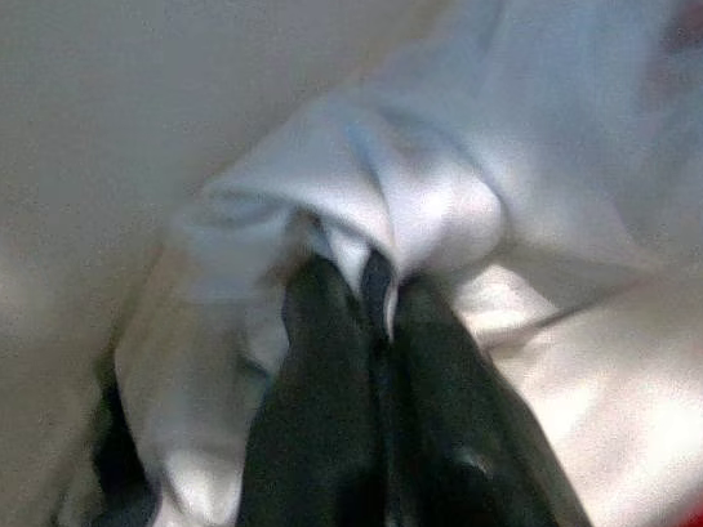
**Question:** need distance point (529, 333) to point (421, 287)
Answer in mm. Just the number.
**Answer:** 38

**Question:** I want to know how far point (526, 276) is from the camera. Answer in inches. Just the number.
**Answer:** 3.9

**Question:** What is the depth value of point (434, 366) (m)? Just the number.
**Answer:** 0.066

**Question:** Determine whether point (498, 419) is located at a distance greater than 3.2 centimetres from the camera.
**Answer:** Yes.

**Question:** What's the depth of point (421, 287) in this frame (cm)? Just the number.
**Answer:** 7.5

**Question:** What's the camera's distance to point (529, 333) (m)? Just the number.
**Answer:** 0.102

